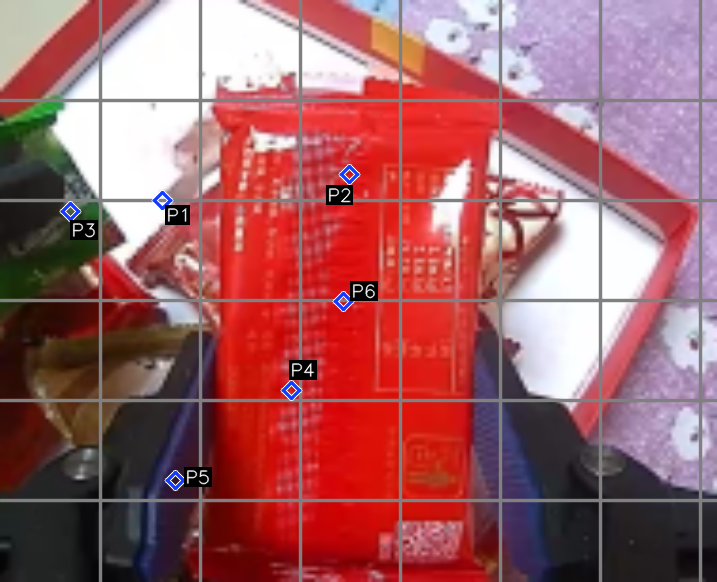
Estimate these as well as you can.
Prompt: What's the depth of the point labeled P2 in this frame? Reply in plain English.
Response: I'd estimate 11.5cm.

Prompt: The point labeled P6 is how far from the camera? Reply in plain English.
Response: It's about 11.3cm away.

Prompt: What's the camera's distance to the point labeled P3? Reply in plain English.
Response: The depth is 14.0cm.

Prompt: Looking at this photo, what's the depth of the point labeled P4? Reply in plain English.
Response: 11.2cm from the camera.

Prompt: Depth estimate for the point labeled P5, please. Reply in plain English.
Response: That's 8.6cm.

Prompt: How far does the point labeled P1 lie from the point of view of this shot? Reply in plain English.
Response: 22.3cm, roughly.

